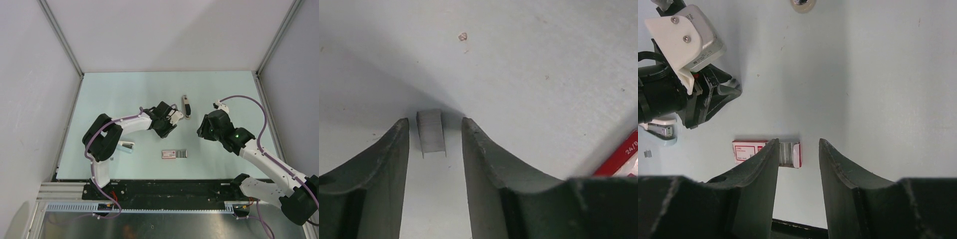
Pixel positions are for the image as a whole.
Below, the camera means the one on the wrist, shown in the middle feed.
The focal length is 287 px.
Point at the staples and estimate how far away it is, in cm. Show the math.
Location: (432, 131)
Edges: (418, 135), (442, 132)
Apparent size = √((442 − 418)² + (135 − 132)²) = 24 px
True size ≈ 1.3 cm
Distance = focal length × true size ÷ apparent size = 287 × 1.3 ÷ 24 = 15.5 cm
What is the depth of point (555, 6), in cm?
13.3
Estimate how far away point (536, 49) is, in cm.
14.0
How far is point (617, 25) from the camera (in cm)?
13.6
